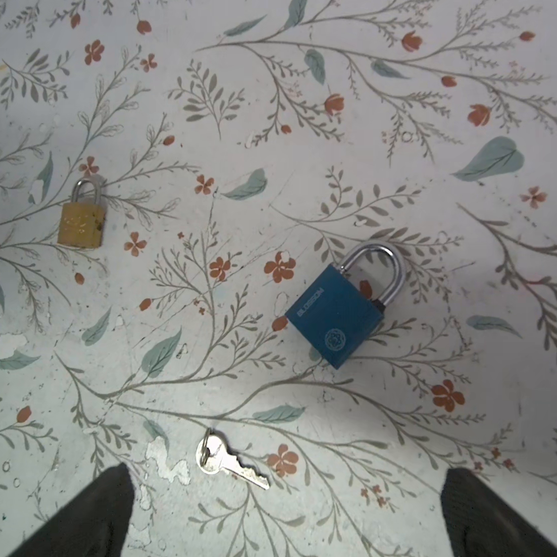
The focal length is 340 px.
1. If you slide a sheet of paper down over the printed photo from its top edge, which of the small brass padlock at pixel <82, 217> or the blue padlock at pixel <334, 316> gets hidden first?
the small brass padlock
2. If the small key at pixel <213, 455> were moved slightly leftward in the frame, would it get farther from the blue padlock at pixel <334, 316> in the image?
yes
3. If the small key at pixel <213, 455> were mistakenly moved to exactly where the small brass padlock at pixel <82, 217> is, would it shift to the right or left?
left
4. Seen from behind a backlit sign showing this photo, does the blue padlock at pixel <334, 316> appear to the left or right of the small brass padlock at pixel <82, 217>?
left
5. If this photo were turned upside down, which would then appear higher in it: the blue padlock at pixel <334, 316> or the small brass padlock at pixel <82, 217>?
the blue padlock
